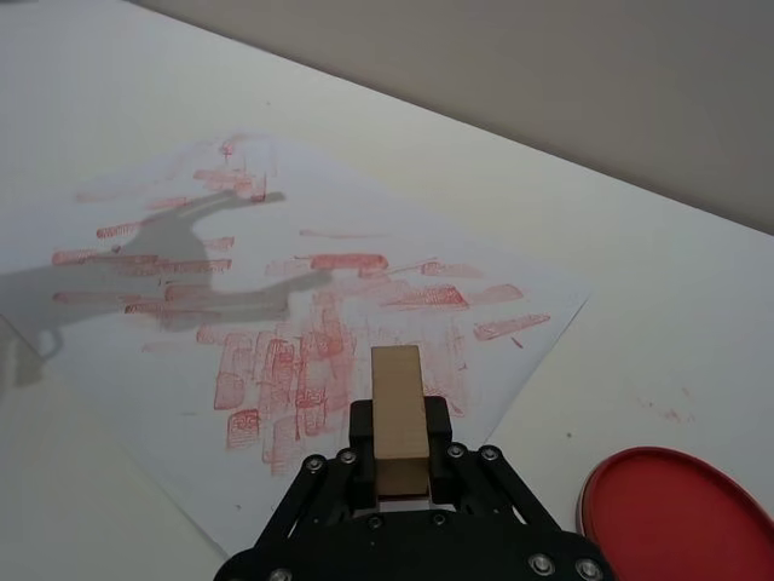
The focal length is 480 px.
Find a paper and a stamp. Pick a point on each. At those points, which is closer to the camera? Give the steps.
Paper: at (363, 224), depth ≈ 28.2 cm
Stamp: at (399, 404), depth ≈ 15.6 cm
Compare the depths: 15.6 < 28.2
Closer: stamp
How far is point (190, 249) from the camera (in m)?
0.26
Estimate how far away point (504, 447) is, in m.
0.18
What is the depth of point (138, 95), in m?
0.40
